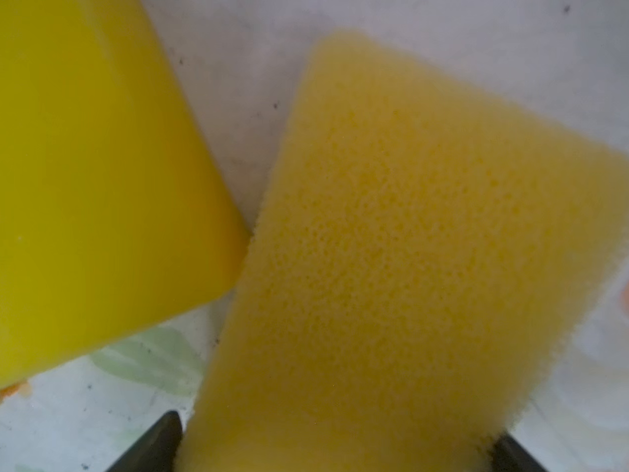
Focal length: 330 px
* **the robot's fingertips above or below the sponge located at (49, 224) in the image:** below
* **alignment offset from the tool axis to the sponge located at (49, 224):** left: 58mm and up: 57mm
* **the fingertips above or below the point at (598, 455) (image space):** above
